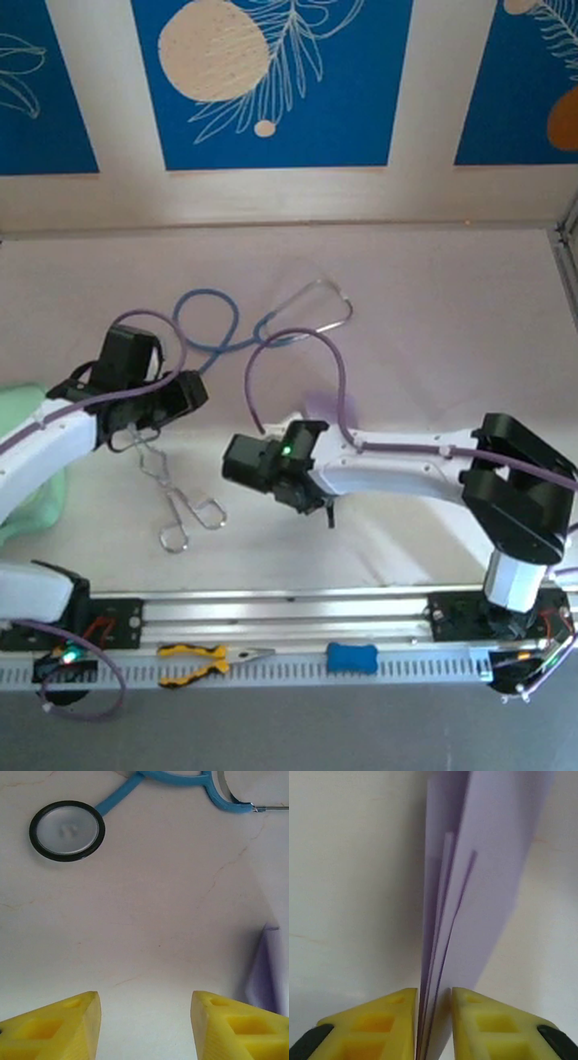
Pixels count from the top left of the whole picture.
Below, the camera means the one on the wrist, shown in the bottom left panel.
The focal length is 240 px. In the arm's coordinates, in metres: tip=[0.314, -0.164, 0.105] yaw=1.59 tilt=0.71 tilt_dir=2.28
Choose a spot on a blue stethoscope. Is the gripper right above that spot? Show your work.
Blue stethoscope: at (67, 831)
Spot straight below the gripper: (76, 962)
Offset right in the picture ≈ -0.007 m
Offset up in the picture ≈ 0.089 m
Picture right, in the arm's axes = (cos(yaw), sin(yaw)) = (cos(1.59), sin(1.59)) = (-0.019, 1.000)
Picture up, in the arm's axes = (-sin(yaw), cos(yaw)) = (-1.000, -0.019)
Move = offset right × picture right + offset up × picture up = -0.007 × (-0.019, 1.000) + 0.089 × (-1.000, -0.019) = (-0.089, -0.009) m
Target = tip + move = (0.314, -0.164) + (-0.089, -0.009) = (0.225, -0.173) m
Length of the move = √((-0.089)² + (-0.009)²) = 0.089 m
Lined up (within 0.02 m)? 0.089 ≥ 0.02, so no
